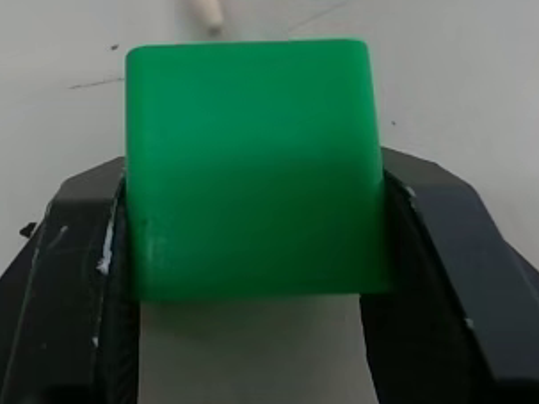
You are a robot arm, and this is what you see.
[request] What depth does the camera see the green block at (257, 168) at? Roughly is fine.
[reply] Approximately 3 in.
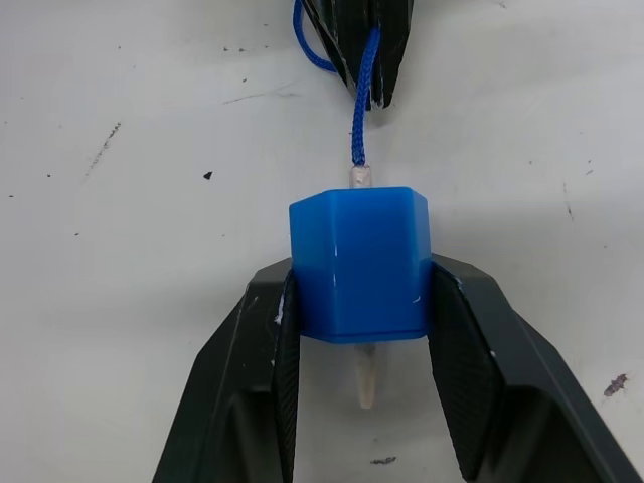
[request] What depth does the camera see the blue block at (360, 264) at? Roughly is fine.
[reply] Approximately 3 in.
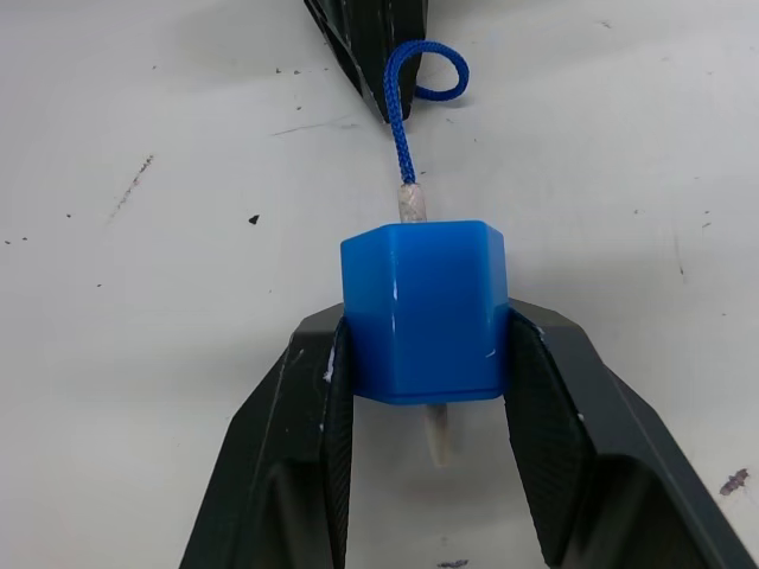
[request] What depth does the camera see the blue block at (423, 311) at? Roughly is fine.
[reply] Approximately 3 in.
